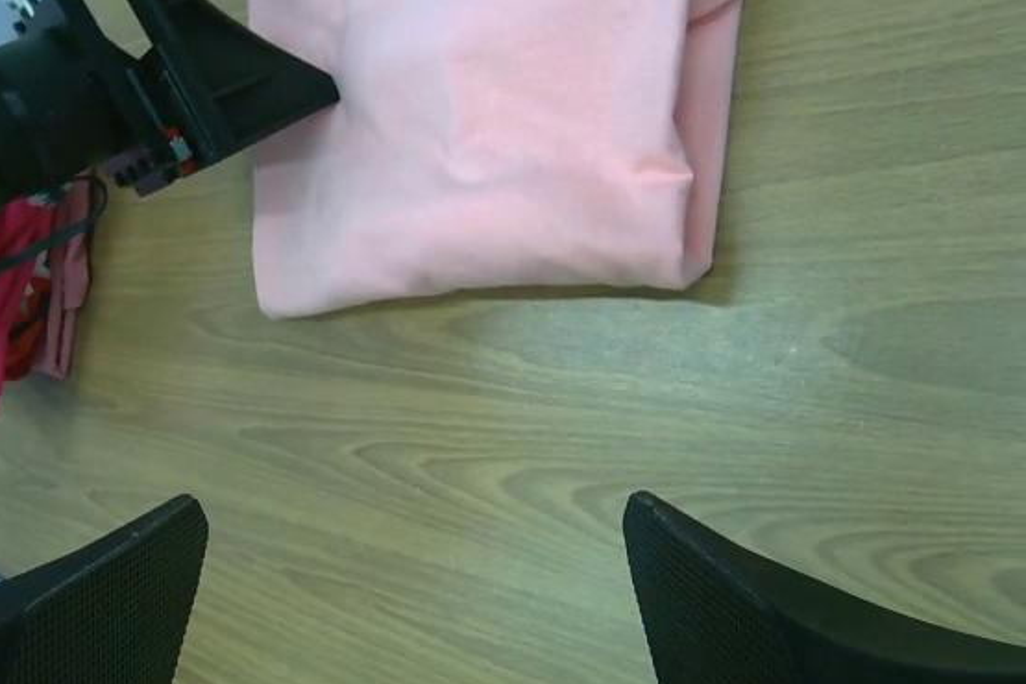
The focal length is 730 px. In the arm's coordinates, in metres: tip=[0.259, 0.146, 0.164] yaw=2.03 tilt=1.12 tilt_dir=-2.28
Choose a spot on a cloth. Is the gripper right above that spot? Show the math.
Cloth: at (527, 132)
Going straight down, the gripper lands at: (685, 499)
Error right in the picture ≈ -0.039 m
Error up in the picture ≈ 0.140 m
Picture right, in the arm's axes = (cos(yaw), sin(yaw)) = (cos(2.03), sin(2.03)) = (-0.443, 0.896)
Picture up, in the arm's axes = (-sin(yaw), cos(yaw)) = (-0.896, -0.443)
Move = error right · picture right + error up · picture up = -0.039 · (-0.443, 0.896) + 0.140 · (-0.896, -0.443) = (-0.108, -0.097) m
Goal = tip + move = (0.259, 0.146) + (-0.108, -0.097) = (0.151, 0.049) m
Length of the move = √((-0.108)² + (-0.097)²) = 0.145 m
Lined up (within 0.02 m)? 0.145 ≥ 0.02, so no
